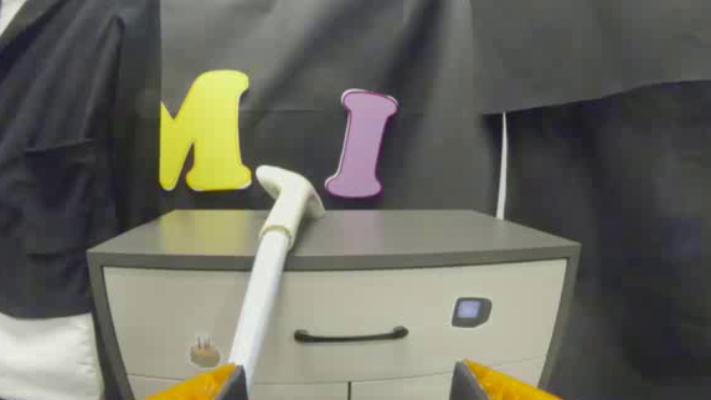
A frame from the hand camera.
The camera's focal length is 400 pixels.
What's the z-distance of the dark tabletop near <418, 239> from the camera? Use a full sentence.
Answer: The camera is separated from the dark tabletop near <418, 239> by 455 mm.
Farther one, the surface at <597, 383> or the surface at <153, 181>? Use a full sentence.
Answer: Of the surface at <597, 383> and the surface at <153, 181>, the one with the larger depth is the surface at <597, 383>.
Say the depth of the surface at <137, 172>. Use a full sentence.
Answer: The camera's distance to the surface at <137, 172> comes out to 499 mm.
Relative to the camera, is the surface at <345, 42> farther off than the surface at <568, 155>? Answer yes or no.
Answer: Yes.
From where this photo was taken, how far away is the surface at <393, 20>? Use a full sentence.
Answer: The surface at <393, 20> lies at roughly 961 mm from the camera.
